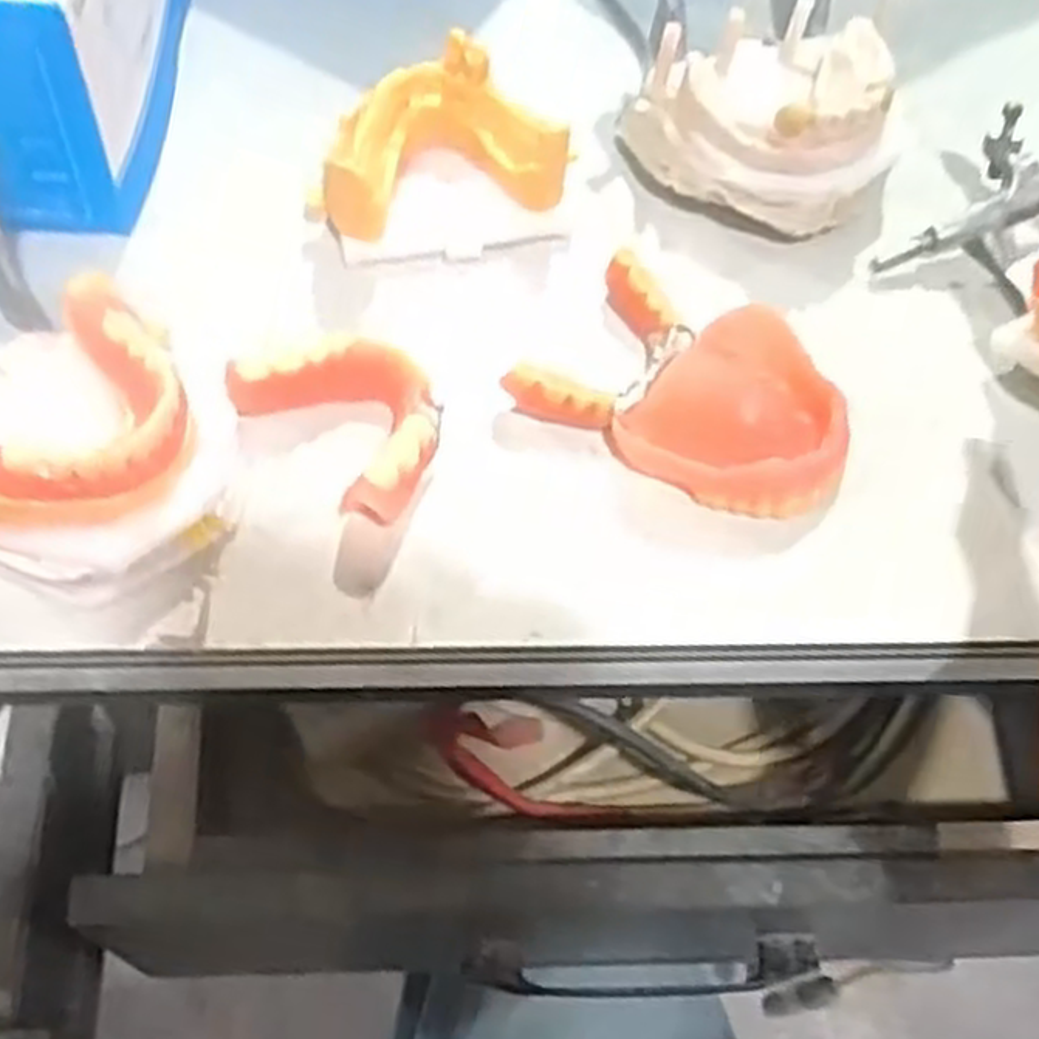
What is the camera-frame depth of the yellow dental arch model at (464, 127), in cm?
36.1
